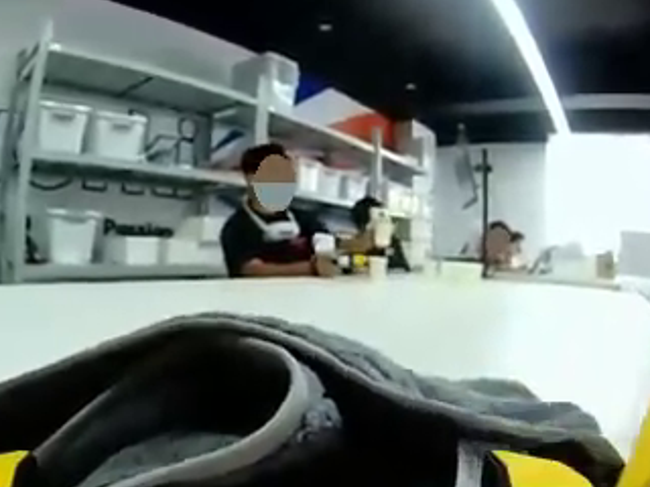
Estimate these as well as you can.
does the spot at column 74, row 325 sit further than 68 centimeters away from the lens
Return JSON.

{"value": false}

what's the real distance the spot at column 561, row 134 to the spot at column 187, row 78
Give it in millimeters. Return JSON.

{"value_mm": 4912}

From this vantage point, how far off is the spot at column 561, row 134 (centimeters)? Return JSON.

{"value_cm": 513.7}

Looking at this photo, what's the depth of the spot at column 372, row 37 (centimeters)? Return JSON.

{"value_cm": 367.6}

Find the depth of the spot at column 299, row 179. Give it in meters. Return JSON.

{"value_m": 3.340}

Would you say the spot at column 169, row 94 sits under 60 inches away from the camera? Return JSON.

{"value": false}

